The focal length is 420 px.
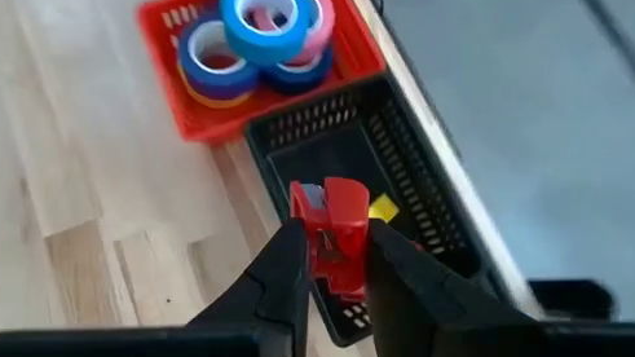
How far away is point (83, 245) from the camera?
295 mm

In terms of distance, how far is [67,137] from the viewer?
1.027ft

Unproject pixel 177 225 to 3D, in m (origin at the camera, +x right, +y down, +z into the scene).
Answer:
(-0.105, 0.035, 0.308)

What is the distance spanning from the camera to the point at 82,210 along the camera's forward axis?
0.987ft

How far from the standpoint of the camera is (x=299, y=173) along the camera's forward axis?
12.77 inches

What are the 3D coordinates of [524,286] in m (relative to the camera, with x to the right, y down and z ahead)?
(0.155, 0.081, 0.322)

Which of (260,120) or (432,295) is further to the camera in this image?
(260,120)

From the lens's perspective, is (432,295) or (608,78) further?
(608,78)

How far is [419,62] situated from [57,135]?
1.243m

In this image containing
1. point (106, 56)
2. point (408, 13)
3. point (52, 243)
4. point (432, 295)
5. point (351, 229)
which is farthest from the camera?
point (408, 13)

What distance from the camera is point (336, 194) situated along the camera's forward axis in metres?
0.113

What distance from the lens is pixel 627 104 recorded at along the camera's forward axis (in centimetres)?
144.3

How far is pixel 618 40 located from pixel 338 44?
1632 millimetres

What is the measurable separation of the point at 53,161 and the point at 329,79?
0.743 feet

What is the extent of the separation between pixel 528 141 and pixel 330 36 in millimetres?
1213

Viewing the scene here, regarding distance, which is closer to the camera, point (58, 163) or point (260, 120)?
point (260, 120)

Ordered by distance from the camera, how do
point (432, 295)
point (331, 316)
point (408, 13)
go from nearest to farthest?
point (432, 295), point (331, 316), point (408, 13)

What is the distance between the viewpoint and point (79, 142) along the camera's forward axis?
31.3cm

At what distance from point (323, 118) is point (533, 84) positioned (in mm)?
1338

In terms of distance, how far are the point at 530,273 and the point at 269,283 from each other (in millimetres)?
1353

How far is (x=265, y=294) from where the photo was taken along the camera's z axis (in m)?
0.066

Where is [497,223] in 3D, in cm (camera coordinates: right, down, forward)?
(53.3, 13.1, 126.8)

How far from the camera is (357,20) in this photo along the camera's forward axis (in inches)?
12.12
